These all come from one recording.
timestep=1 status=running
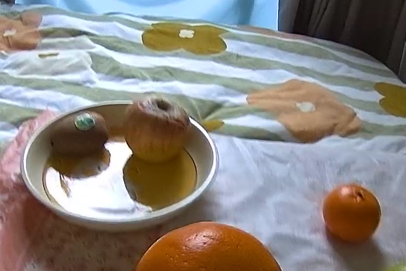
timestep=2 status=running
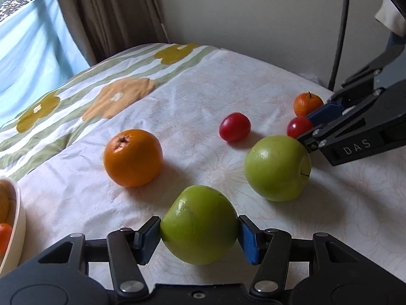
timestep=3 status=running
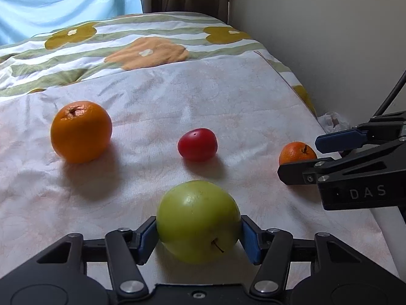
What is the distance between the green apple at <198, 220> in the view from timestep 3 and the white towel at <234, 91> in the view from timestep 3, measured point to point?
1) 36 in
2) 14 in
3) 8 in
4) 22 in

3

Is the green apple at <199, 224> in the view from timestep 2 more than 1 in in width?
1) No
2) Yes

2

